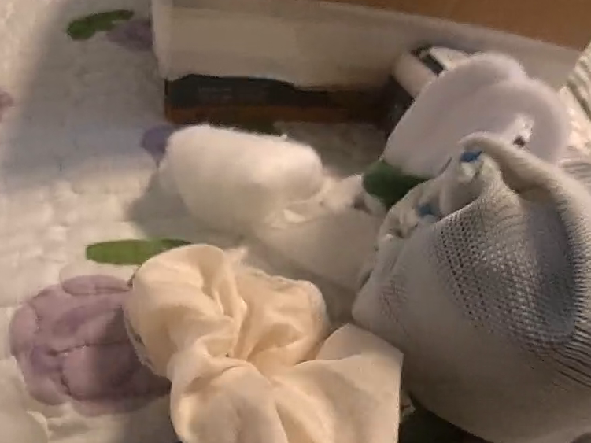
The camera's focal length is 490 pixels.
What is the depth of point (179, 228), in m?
0.16
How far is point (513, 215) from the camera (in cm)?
8.5
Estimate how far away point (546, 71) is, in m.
0.21
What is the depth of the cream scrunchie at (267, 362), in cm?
9.8
